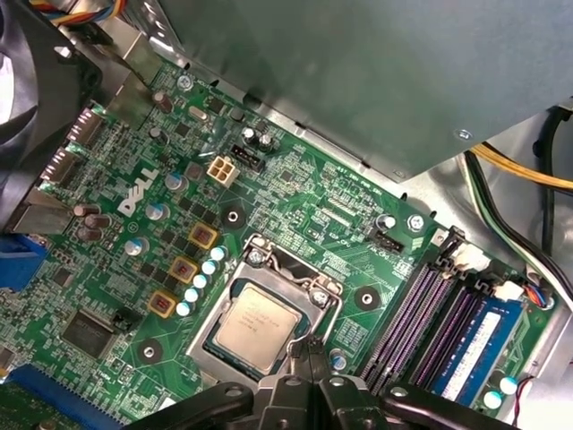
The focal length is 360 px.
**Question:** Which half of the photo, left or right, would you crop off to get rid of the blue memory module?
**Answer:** Right.

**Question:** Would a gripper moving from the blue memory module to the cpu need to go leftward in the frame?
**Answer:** Yes.

